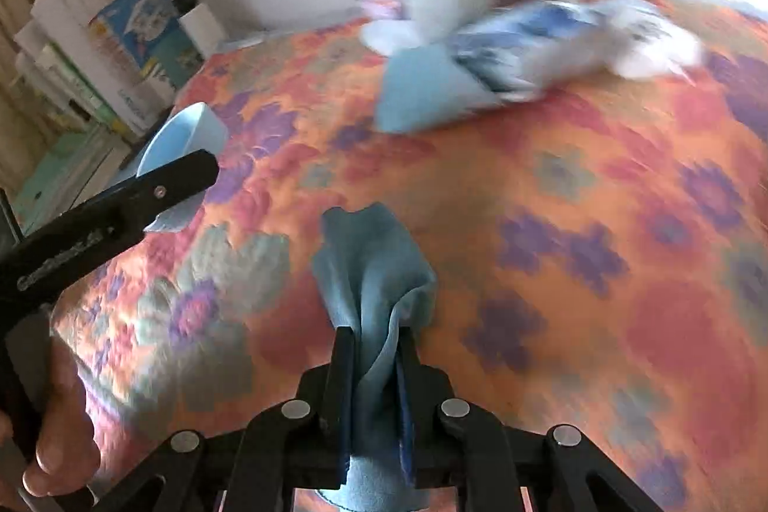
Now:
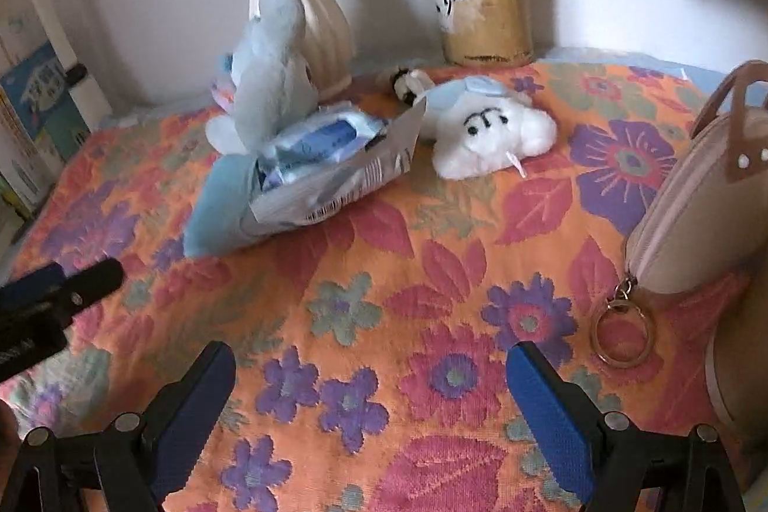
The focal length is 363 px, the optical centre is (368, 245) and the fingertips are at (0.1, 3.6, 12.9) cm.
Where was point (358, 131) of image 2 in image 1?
[574, 17]
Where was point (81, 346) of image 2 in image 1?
[244, 234]
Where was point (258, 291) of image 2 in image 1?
[471, 162]
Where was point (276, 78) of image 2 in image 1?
out of view
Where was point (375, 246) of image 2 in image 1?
[577, 125]
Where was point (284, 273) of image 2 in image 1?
[494, 146]
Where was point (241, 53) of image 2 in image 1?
out of view
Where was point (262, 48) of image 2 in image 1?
out of view
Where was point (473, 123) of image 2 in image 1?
[637, 32]
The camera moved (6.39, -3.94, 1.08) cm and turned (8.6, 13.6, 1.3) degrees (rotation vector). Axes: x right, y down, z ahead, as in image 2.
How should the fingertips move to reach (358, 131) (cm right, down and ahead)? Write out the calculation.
In image 1: (574, 17)
Lens distortion: too large to triangulate
Estimated depth ≈ 14.3 cm
Right of the camera = (x − centre x) × depth / focal length = (358 − 368) × 14.3 / 363 = -0.4 cm
Down from the camera = (y − centre y) × depth / focal length = (131 − 245) × 14.3 / 363 = -4.5 cm
Offset = (right, down, depth) − fingertips = (-0.4, -4.5, 14.3) − (0.1, 3.6, 12.9) = (-0.5, -8.1, 1.4) cm
Between the fingers? no
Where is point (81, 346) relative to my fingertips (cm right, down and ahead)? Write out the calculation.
In image 1: (244, 234)
Lens distortion: too large to triangulate
Estimated depth ≈ 17.4 cm
Right of the camera ≈ -18.7 cm
Down from the camera ≈ 6.5 cm
Offset = (right, down, depth) − fingertips = (-18.7, 6.5, 17.4) − (0.1, 3.6, 12.9) = (-18.8, 2.9, 4.5) cm
Between the fingers? no
